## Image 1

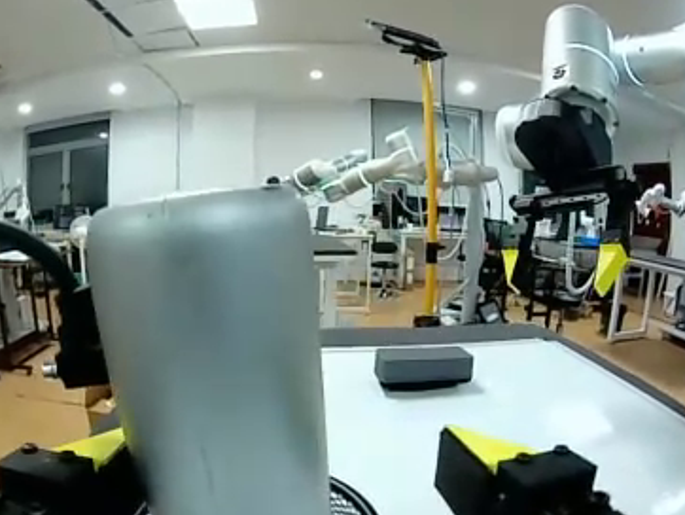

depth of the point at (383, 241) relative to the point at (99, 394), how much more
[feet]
12
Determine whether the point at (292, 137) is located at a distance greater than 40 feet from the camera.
no
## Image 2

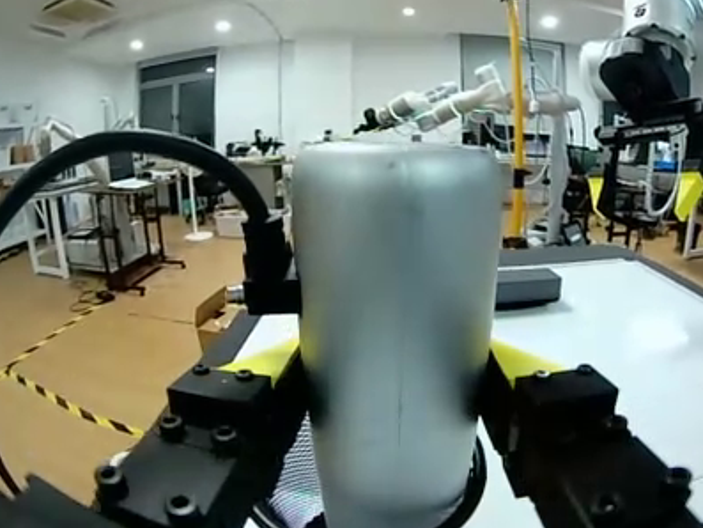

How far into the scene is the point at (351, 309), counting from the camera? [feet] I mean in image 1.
12
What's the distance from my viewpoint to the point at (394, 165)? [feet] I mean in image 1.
5
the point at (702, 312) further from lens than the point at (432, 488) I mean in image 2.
yes
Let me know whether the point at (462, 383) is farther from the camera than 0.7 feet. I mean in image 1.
yes
